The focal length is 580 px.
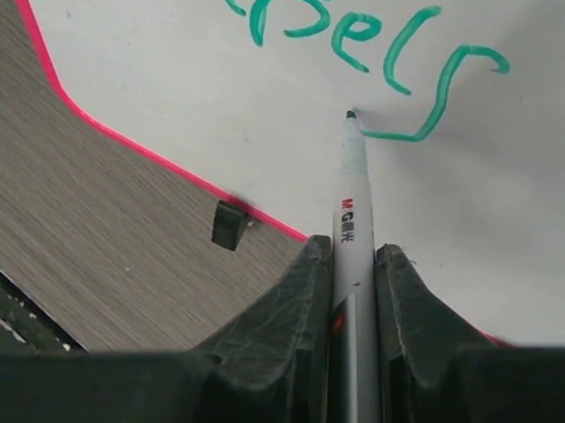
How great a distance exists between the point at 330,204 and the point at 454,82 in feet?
0.33

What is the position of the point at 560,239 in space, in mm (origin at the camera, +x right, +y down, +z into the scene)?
(90, 9, 177)

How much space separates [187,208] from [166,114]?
82 mm

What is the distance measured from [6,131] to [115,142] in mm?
68

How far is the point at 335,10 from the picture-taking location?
15.3cm

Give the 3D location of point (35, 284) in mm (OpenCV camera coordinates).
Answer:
(-141, 42, 361)

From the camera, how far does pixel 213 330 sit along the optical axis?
336 mm

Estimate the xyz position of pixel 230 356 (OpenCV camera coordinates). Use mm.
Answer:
(-6, 19, 78)

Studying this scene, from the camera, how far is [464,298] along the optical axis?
0.798ft

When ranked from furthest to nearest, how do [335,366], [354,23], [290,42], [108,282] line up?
[108,282] > [290,42] > [354,23] > [335,366]

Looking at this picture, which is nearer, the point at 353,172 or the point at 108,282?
the point at 353,172

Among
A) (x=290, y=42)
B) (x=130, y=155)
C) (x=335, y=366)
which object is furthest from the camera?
(x=130, y=155)

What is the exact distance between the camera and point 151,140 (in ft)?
0.92

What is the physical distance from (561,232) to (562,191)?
0.02 meters

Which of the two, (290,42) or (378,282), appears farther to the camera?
(290,42)

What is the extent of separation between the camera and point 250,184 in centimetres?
26.5

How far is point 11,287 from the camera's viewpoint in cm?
36.6

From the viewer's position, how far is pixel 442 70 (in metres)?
0.15

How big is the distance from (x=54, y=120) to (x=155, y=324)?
12.6 cm

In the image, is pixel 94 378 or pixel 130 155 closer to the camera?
pixel 94 378

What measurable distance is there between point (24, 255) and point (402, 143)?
26.0 centimetres

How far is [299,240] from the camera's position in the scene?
307 mm

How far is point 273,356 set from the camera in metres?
0.08
